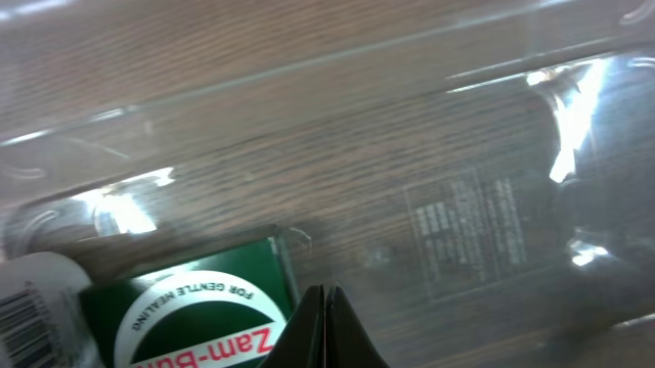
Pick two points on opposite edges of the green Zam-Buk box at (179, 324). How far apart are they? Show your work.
Real span: about 6.8 cm
Opposite edges: (99, 347), (291, 293)
Span in the image = sqrt((291 - 99)^2 + (347 - 293)^2) = 199 px
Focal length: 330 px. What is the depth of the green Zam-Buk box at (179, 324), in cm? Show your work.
Depth = focal length * real span / span in the image = 330 * 6.8 / 199 = 11.3 cm
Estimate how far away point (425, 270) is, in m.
0.136
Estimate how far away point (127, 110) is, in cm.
13.0
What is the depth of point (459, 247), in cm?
13.6
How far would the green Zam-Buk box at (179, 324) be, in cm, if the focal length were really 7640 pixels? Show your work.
Depth = focal length * real span / span in the image = 7640 * 6.8 / 199 = 261.1 cm
